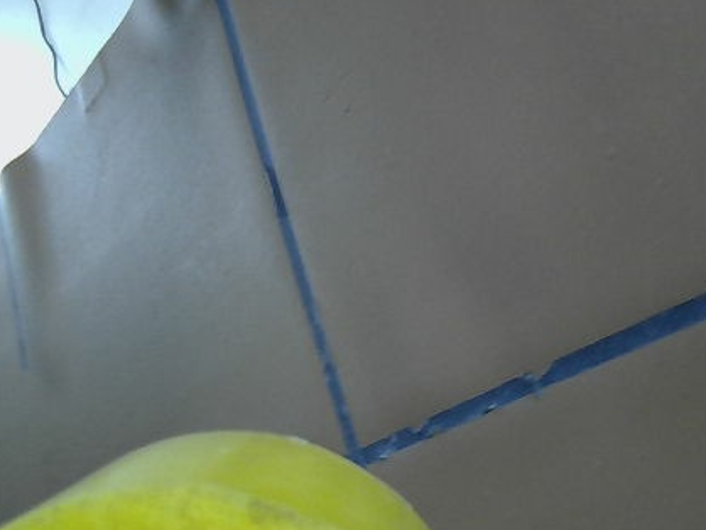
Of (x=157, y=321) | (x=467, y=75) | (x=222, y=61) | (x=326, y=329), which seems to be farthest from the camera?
(x=157, y=321)

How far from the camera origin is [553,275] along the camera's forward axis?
0.351 meters

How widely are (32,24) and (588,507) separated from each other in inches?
38.14

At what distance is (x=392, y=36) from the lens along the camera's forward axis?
1.423 feet

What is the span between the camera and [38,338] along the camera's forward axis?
2.439 feet

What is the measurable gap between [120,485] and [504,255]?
28.4cm

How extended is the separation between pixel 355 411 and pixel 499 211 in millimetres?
141

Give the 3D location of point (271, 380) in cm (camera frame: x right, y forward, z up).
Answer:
(-5.2, 49.1, -7.3)

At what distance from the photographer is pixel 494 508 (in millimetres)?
365

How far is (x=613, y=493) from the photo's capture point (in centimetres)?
32.2

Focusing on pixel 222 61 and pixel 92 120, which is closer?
pixel 222 61

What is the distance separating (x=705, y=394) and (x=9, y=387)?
2.262ft

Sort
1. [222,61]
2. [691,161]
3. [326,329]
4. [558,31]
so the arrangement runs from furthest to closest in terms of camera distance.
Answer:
[222,61]
[326,329]
[558,31]
[691,161]

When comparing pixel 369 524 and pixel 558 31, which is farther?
pixel 558 31

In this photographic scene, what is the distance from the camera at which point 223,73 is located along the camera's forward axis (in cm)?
54.7

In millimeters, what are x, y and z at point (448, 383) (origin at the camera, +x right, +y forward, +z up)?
(48, 389, -60)

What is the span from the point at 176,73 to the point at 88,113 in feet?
0.462

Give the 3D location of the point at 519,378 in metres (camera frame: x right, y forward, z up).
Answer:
(0.078, 0.360, -0.053)

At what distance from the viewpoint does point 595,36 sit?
0.346m

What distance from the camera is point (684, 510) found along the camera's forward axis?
30.0 cm

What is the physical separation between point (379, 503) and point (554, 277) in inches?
9.49

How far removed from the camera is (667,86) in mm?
320

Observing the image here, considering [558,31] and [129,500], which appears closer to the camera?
[129,500]
